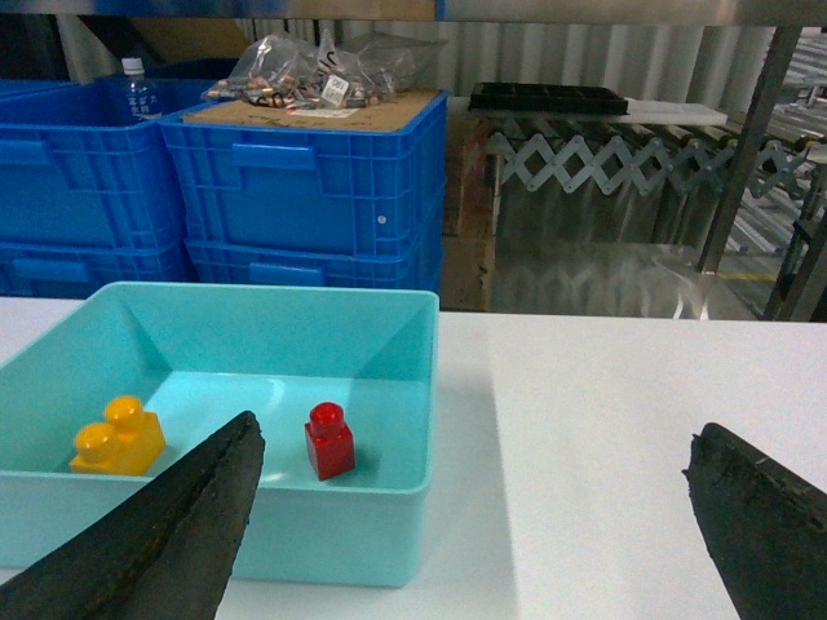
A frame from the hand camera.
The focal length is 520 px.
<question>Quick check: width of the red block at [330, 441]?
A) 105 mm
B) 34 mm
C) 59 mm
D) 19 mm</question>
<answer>B</answer>
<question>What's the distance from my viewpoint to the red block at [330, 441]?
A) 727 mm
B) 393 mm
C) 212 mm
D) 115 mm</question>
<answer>B</answer>
